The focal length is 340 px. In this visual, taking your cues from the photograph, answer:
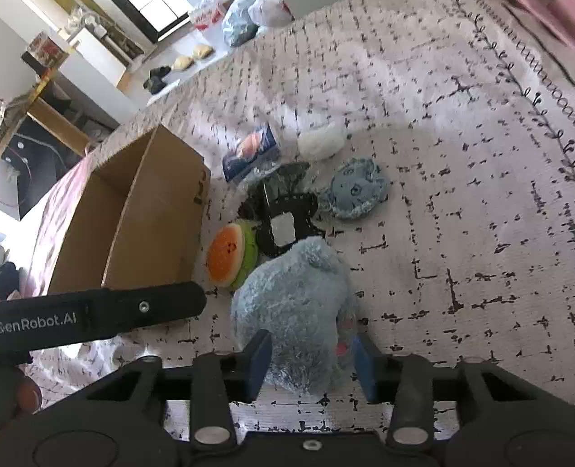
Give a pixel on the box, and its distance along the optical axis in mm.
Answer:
(140,217), 290 mm

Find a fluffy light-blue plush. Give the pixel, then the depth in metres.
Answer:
[298,308], 0.188 metres

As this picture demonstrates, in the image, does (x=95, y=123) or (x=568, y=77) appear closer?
(x=568, y=77)

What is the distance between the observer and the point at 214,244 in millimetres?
302

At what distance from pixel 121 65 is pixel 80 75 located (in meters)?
1.429

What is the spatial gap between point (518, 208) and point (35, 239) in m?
1.060

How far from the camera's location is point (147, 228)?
0.967 ft

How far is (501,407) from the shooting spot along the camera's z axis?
55mm

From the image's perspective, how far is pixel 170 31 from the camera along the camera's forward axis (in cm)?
280.3

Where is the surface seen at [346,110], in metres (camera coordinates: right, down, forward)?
(0.065, -0.140, 0.361)

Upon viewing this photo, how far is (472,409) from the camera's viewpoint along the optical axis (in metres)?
0.060

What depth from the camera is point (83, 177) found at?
73.0 cm

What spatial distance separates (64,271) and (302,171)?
30.3 centimetres

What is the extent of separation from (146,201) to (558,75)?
428 millimetres

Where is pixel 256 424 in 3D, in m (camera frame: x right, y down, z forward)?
(-0.027, 0.151, 0.237)

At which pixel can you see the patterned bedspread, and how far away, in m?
(484, 186), 0.232 m

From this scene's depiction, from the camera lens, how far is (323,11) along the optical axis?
19.71 inches

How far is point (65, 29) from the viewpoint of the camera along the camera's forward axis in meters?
2.130

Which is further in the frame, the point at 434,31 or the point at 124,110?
the point at 124,110

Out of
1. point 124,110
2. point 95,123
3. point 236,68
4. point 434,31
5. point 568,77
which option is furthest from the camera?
point 124,110
